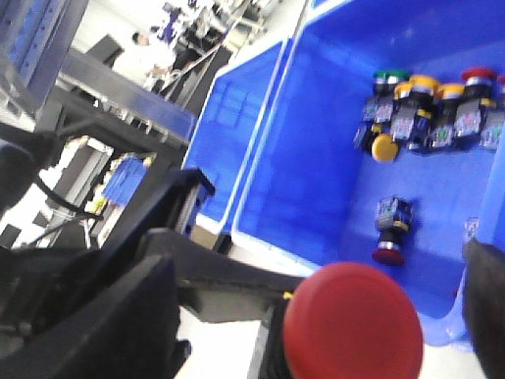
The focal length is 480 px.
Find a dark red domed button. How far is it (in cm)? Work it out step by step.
Position in the image: (351, 326)
Edges: (283, 331), (421, 331)
Apparent size = 421 - 283 = 138 px
Actual size: about 3.5 cm
Distance from the camera = focal length * actual size / apparent size = 480 * 3.5 / 138 = 12.2 cm
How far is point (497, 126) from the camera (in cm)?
48.3
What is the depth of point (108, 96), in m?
1.063
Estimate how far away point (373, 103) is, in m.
0.695
